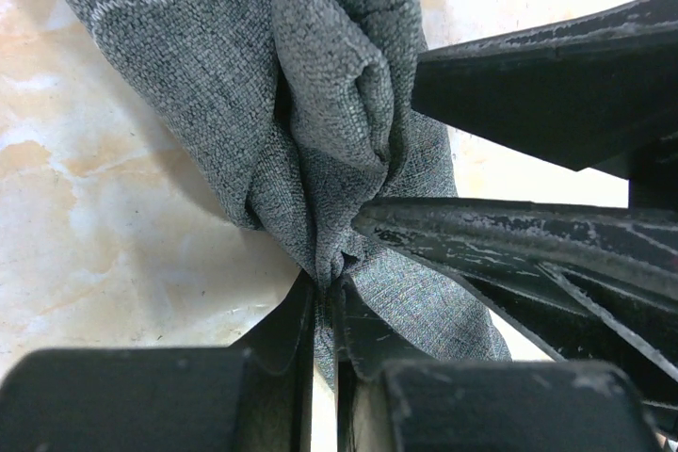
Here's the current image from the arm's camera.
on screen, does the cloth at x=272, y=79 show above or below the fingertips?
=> Above
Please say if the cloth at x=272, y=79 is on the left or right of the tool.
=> Left
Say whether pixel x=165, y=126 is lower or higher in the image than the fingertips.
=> Higher
